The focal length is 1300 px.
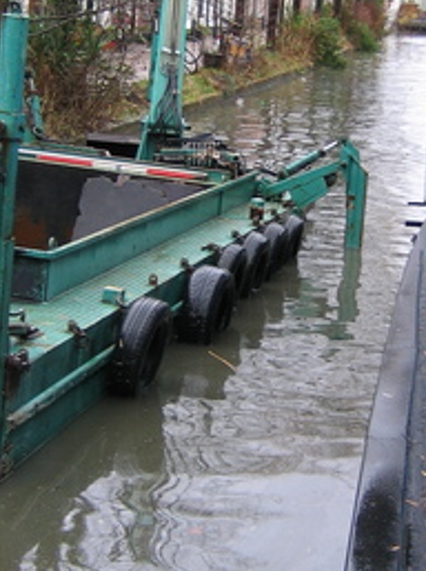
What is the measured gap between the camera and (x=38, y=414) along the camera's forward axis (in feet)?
21.9

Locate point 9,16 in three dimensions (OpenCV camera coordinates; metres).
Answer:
(-0.89, -1.18, 5.66)

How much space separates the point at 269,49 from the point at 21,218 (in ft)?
92.9

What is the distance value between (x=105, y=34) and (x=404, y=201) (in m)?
5.72

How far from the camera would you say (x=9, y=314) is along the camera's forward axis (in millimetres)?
6667

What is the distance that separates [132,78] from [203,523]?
17.8 metres

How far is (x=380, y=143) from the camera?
22.9 meters

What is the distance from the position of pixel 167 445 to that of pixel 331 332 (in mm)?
3193

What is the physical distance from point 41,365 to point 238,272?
3660 millimetres

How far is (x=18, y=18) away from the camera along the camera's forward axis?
18.5 feet

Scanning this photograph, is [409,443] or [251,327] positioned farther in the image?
[251,327]

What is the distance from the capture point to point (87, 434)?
24.0 ft

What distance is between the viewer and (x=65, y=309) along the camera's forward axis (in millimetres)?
7375

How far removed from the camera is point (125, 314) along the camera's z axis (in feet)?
25.3

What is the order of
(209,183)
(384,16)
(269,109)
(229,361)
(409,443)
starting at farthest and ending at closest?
(384,16) → (269,109) → (209,183) → (229,361) → (409,443)

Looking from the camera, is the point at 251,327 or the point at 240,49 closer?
the point at 251,327

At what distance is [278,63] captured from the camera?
36674 millimetres

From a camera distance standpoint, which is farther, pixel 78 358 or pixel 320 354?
pixel 320 354

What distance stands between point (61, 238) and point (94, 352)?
3.14 meters

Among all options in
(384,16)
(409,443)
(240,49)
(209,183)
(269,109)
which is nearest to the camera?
(409,443)

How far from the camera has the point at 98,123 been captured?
19250 mm

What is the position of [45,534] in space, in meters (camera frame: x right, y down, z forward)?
(-0.76, 1.13, 5.95)

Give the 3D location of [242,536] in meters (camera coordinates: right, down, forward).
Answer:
(0.14, 1.15, 6.01)
